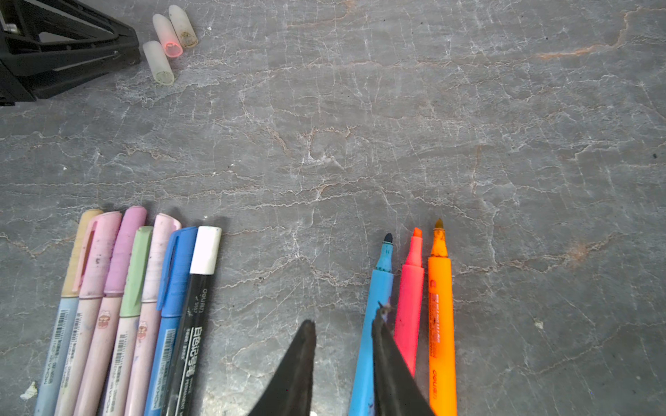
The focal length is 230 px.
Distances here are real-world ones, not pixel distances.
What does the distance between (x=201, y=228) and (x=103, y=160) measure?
0.122 m

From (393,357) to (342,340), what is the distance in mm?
99

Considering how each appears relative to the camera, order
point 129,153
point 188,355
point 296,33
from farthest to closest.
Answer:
1. point 296,33
2. point 129,153
3. point 188,355

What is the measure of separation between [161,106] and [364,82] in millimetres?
190

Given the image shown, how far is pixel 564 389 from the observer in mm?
152

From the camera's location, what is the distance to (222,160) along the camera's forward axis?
0.201 metres

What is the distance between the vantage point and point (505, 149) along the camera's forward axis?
198 mm

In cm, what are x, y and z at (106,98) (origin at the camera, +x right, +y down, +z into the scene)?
(-21.9, -9.1, 22.1)

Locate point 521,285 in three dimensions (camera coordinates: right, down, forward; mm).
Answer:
(131, 56, 169)

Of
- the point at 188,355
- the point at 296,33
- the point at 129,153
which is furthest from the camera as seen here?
the point at 296,33

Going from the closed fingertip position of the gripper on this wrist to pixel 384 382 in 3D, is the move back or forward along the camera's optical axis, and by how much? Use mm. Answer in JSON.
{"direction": "back", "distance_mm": 28}

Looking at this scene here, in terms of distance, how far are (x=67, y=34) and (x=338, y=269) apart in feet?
0.910

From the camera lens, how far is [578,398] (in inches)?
5.91

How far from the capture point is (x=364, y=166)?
0.197m

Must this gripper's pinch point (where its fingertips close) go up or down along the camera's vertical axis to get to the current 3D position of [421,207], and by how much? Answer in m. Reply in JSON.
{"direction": "up", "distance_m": 0.046}

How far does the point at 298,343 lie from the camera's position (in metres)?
0.083

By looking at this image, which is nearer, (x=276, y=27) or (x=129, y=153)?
(x=129, y=153)

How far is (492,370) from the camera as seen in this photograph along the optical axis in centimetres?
15.5

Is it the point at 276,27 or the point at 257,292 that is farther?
the point at 276,27

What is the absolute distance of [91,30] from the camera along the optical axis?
191 mm

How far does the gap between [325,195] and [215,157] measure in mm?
101

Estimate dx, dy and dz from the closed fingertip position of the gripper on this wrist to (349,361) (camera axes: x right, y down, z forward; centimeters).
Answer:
(0.7, 5.0, 6.3)

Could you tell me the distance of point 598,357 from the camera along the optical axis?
0.511 feet

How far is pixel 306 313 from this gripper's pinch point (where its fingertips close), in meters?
0.079

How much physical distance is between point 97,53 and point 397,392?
0.300 metres

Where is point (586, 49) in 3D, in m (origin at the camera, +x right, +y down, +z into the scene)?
(0.238, -0.137, 0.224)

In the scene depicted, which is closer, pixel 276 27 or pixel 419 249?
pixel 419 249
